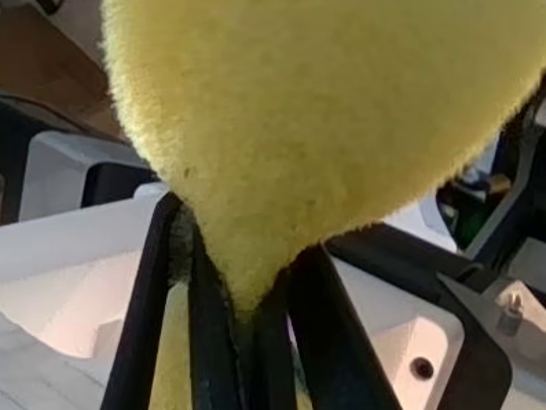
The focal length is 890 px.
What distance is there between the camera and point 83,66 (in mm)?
1669

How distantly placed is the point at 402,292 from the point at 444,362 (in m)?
0.039

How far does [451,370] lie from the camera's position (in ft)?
1.412

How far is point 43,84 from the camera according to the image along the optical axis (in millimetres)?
1571

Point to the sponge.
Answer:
(307,28)

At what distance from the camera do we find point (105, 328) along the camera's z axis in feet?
1.241

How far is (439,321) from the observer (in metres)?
0.428

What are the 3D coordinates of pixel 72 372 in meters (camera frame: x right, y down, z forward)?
(-0.066, 0.055, 0.283)

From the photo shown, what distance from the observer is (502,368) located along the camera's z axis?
1.353 ft

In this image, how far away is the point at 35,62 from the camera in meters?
1.613

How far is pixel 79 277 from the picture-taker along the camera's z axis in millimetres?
364

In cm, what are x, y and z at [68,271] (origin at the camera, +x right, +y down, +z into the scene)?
(-8.5, 2.8, 35.9)
